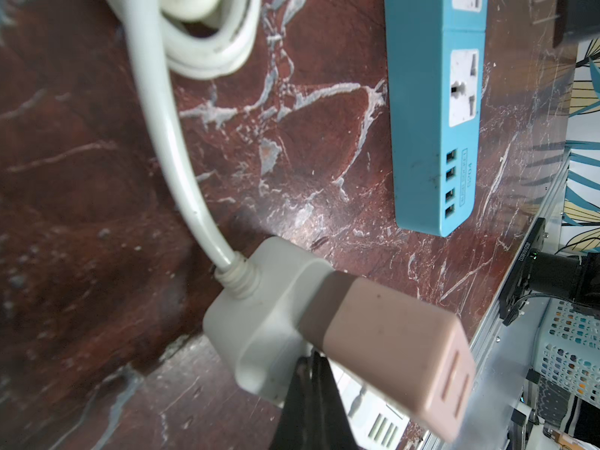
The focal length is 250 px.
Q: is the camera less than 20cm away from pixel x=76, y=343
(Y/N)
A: Y.
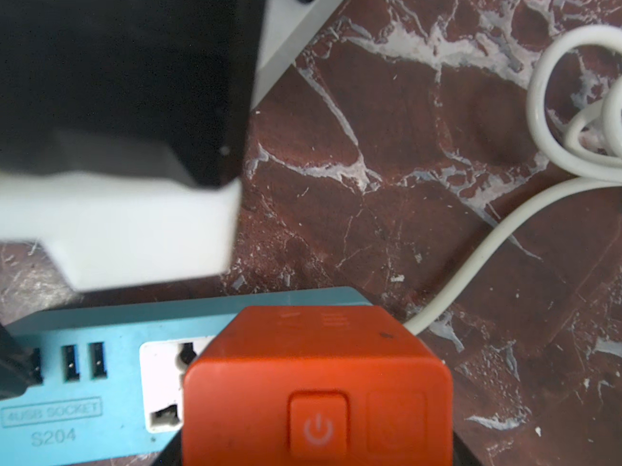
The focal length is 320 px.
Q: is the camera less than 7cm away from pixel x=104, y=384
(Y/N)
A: N.
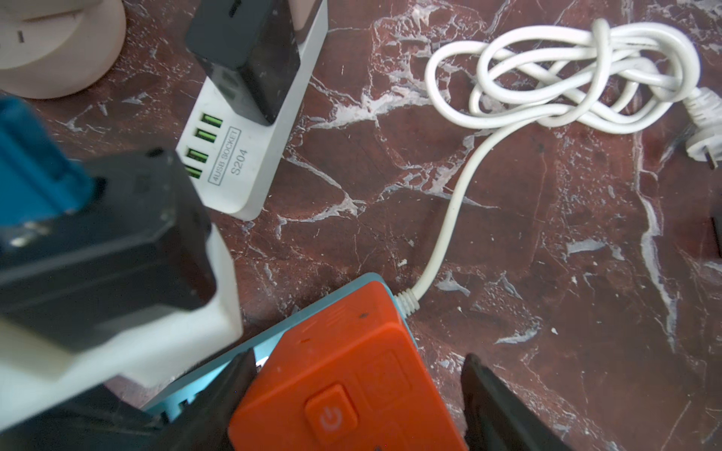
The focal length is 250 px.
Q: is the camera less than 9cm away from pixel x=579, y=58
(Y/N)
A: N.
